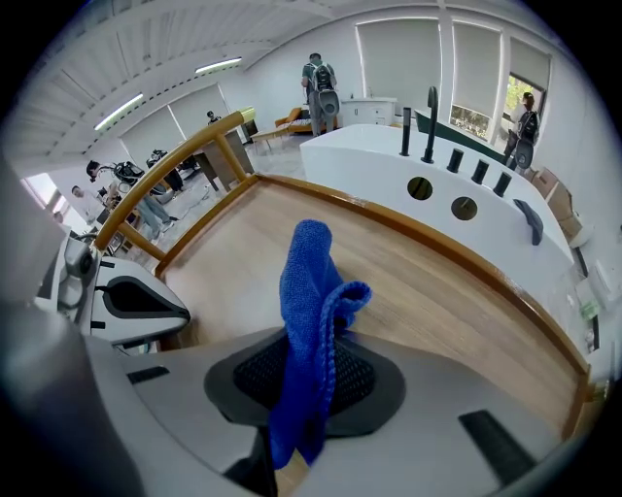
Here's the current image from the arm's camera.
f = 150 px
nearer to lens (the surface at (255, 305) / the blue cloth at (308, 291))	blue cloth at (308, 291)
farther from camera (the surface at (375, 271) vs the surface at (266, 157))	surface at (266, 157)
viewer distance to the surface at (337, 307) (mm)	93
the surface at (403, 281) depth from viewpoint (mm)	110
the surface at (279, 125) z distance from camera (mm)	3244
distance from camera to the surface at (368, 256) (mm)	130
the blue cloth at (308, 291) to the surface at (255, 305) dist (mm)	67
